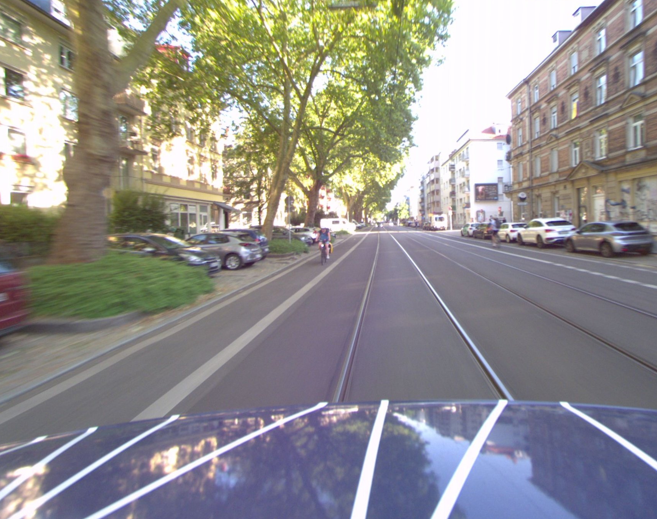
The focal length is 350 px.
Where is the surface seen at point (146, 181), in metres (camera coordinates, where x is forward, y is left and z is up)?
(27.48, 12.87, 5.84)

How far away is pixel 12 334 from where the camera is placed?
18.6ft

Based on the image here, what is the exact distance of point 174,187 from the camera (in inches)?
1221

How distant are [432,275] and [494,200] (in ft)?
158

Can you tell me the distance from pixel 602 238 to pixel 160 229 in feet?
76.9

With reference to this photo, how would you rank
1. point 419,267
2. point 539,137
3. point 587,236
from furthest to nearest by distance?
1. point 539,137
2. point 587,236
3. point 419,267

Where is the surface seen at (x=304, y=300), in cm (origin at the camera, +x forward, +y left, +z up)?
(820, 44, -89)

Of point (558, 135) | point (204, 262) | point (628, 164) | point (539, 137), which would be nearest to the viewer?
point (204, 262)

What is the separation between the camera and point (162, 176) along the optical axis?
29.5 meters

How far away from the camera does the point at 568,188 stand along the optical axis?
24.6 metres

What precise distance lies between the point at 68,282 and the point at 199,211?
28.8 m

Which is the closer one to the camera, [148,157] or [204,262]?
[204,262]

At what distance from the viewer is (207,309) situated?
8.52 meters

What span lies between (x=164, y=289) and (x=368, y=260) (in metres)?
8.93

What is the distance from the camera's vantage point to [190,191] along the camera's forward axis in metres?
33.4

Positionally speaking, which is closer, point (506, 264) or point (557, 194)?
point (506, 264)

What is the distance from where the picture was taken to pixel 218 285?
11.3 m

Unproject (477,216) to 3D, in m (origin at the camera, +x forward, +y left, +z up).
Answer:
(51.83, -23.73, 6.73)

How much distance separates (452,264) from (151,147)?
2512 cm

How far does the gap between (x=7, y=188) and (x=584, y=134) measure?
33.7 meters

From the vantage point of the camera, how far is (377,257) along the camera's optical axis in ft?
53.9

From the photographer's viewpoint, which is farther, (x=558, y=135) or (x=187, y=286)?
(x=558, y=135)

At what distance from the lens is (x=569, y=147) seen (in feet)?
78.5
